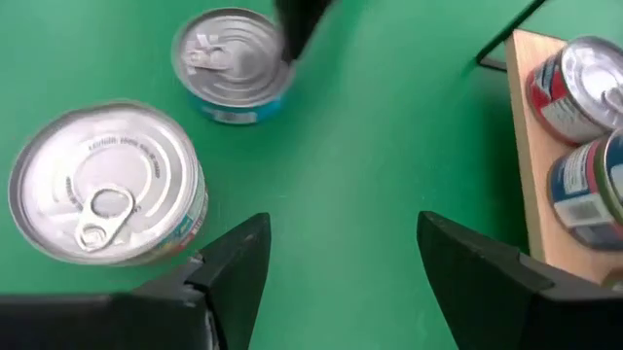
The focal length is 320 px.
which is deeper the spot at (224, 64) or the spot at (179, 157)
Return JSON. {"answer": "spot at (224, 64)"}
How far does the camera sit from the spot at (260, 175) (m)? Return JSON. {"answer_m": 0.241}
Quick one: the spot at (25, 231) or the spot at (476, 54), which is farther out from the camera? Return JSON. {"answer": "spot at (476, 54)"}
